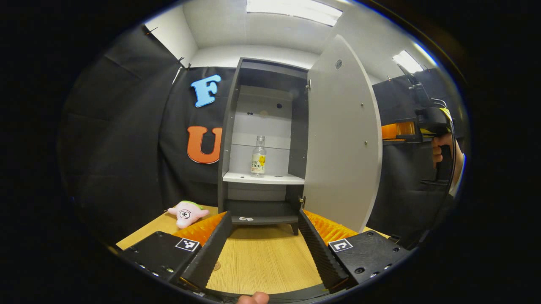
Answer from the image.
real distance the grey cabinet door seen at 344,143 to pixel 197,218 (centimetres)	72.5
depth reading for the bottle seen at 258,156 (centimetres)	55.9
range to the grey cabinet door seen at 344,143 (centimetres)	32.8
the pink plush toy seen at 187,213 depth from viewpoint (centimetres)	51.4
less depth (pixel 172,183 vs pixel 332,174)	pixel 332,174
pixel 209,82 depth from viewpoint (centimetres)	91.0
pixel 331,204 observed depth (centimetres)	34.1
